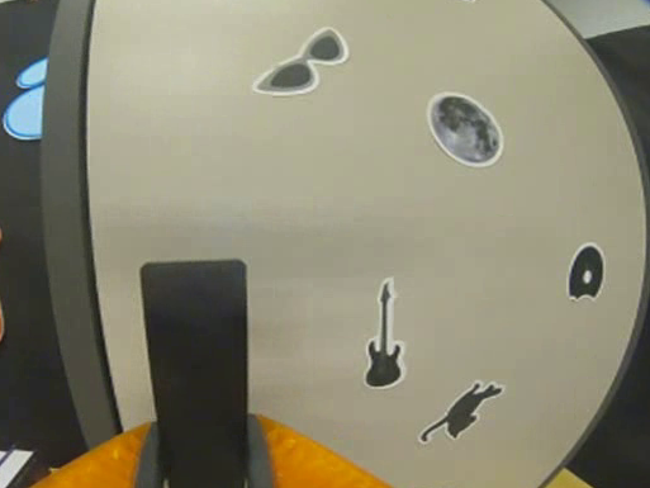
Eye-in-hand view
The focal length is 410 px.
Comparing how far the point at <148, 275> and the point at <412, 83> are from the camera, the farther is the point at <412, 83>.
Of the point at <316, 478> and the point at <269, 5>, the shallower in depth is the point at <316, 478>.
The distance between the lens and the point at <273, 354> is 16.9 cm.
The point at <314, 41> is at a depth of 17.0 cm.
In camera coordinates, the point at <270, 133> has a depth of 16.3 cm.
